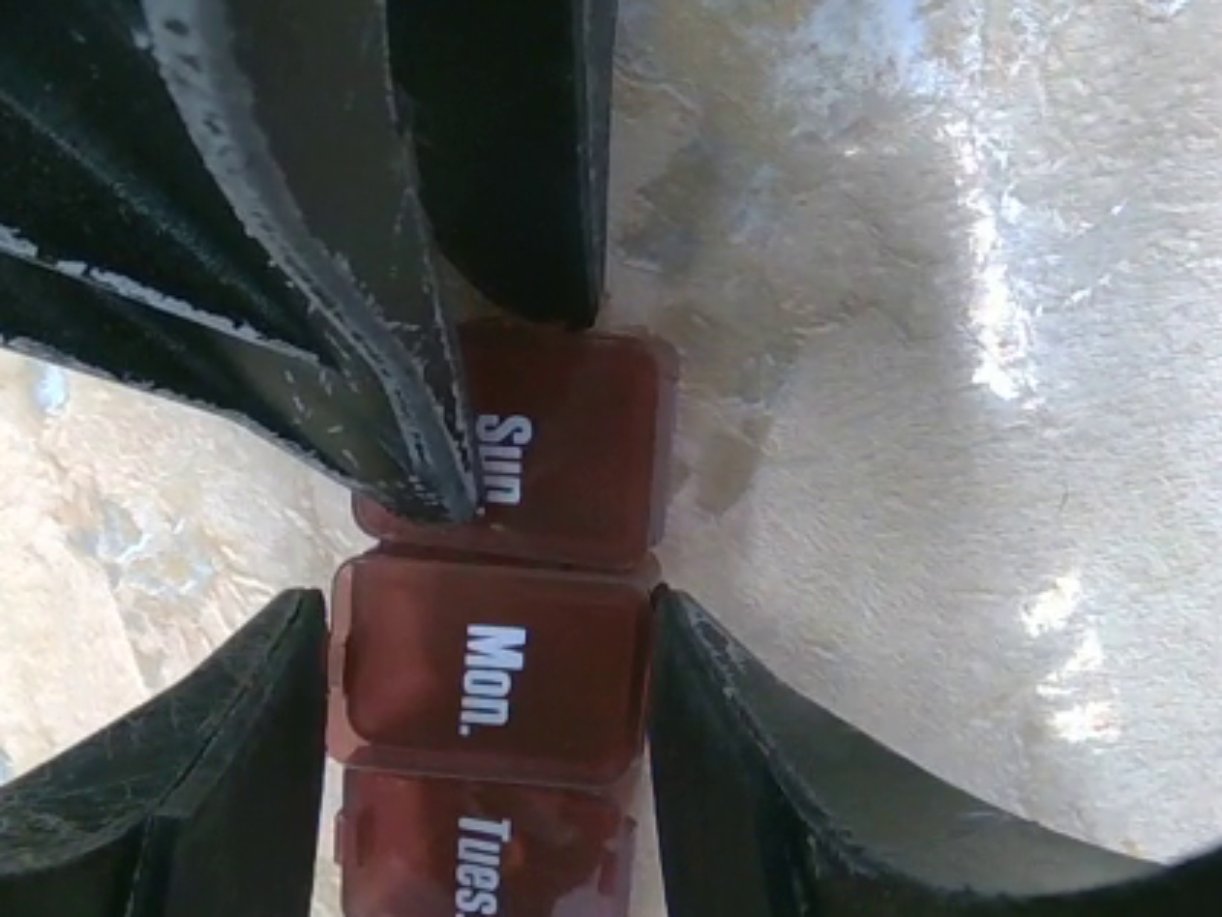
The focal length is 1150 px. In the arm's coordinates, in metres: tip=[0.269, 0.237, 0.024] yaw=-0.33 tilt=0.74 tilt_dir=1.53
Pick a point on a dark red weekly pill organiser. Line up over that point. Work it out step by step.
Dark red weekly pill organiser: at (489, 636)
Going straight down, the gripper lands at: (491, 616)
Gap right in the picture: about 0.003 m
Gap up in the picture: about 0.001 m
Picture right, in the arm's axes = (cos(yaw), sin(yaw)) = (cos(-0.33), sin(-0.33)) = (0.946, -0.324)
Picture up, in the arm's axes = (-sin(yaw), cos(yaw)) = (0.324, 0.946)
Move = gap right * picture right + gap up * picture up = 0.003 * (0.946, -0.324) + 0.001 * (0.324, 0.946) = (0.003, 0.000) m
Target = tip + move = (0.269, 0.237) + (0.003, 0.000) = (0.272, 0.237) m
Distance to move = sqrt(0.003^2 + 0.000^2) = 0.003 m
Lined up to begin with (within 0.02 m)? 0.003 < 0.02, so yes
